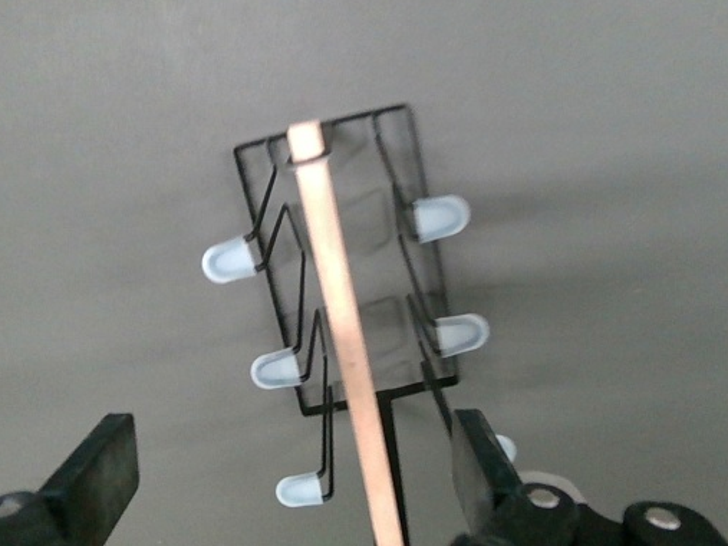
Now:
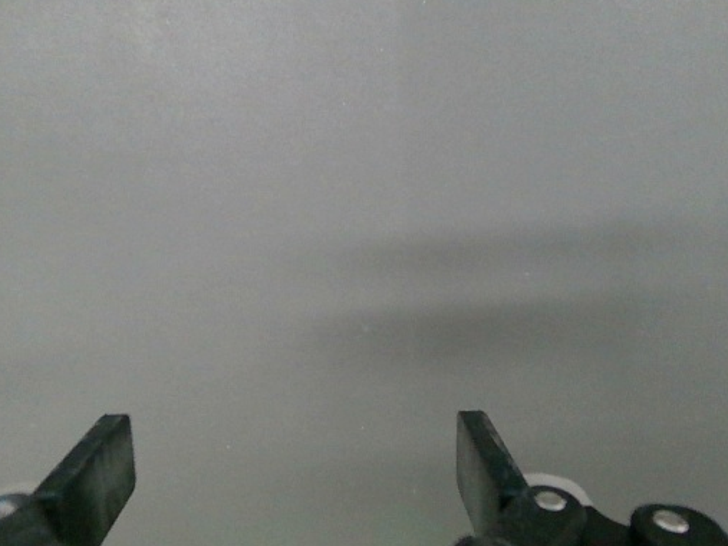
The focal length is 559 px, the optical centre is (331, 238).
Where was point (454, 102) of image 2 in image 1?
[545, 98]
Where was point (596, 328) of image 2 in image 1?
[722, 349]
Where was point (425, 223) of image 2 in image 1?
[516, 242]
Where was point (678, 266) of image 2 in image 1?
out of view
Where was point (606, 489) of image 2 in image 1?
out of view
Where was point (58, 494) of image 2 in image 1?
on the gripper
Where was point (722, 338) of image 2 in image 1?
out of view
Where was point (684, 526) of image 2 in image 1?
on the gripper
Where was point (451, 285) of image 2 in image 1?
[549, 311]
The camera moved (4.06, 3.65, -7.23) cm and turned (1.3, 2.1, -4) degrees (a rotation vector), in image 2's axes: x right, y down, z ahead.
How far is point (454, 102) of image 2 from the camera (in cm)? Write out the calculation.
Same point in image 1: (545, 98)
Lens distortion: small
Without the rotation = (545, 98) rotated by (-1.3, -2.1, 4) degrees = (529, 127)
Disparity in x = 529 - 454 = 75 px
Pixels from centre = 529 - 331 = 198 px
Depth = (focal length * move right - pixels from centre * move ahead) / disparity = (559 * 4.06 - 198 * (-7.23)) / 75 = (2269.54 - (-1431.54)) / 75 = 3701.08 / 75 = 49.3 cm
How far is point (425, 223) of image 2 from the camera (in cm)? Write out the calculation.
Same point in image 1: (516, 242)
Lens distortion: small
Without the rotation = (516, 242) rotated by (-1.3, -2.1, 4) degrees = (493, 267)
Disparity in x = 493 - 425 = 68 px
Pixels from centre = 493 - 331 = 162 px
Depth = (focal length * move right - pixels from centre * move ahead) / disparity = (559 * 4.06 - 162 * (-7.23)) / 68 = (2269.54 - (-1171.26)) / 68 = 3440.8 / 68 = 50.6 cm
